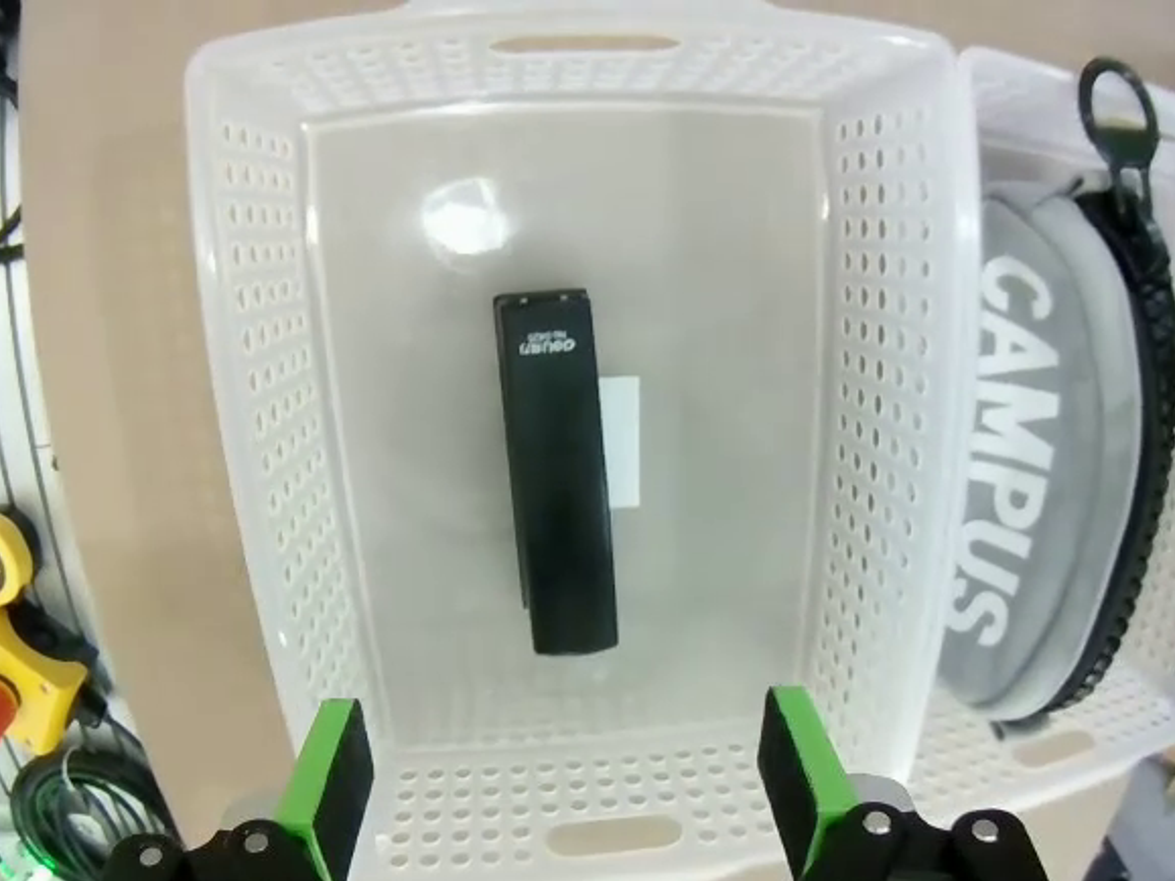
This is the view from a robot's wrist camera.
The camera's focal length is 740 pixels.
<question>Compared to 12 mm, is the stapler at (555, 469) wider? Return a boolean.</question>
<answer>true</answer>
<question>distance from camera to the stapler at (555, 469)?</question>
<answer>approx. 22.4 cm</answer>
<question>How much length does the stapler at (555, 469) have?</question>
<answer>approx. 11.5 cm</answer>
